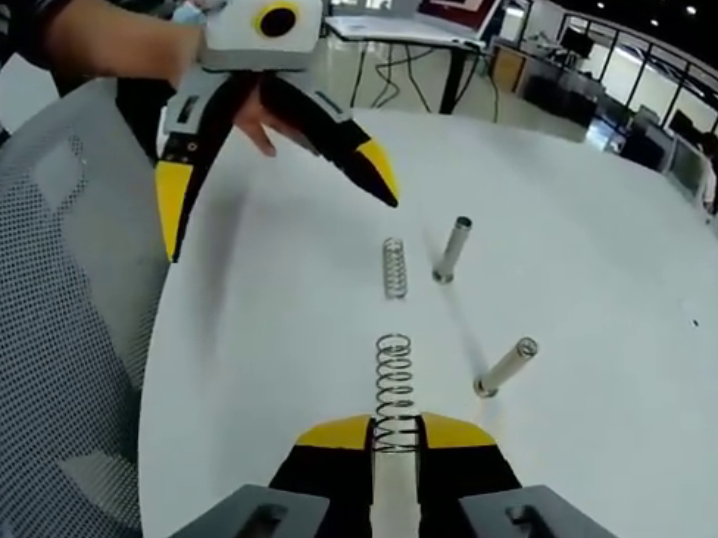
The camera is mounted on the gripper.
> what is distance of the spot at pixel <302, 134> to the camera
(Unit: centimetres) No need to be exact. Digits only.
22
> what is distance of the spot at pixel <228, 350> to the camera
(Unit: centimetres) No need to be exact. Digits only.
19
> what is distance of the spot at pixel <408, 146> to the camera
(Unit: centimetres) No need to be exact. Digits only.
40
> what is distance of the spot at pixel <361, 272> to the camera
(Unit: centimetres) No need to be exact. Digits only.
24
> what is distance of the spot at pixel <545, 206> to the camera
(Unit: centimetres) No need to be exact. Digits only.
34
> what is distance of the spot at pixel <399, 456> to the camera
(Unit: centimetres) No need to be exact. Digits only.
15
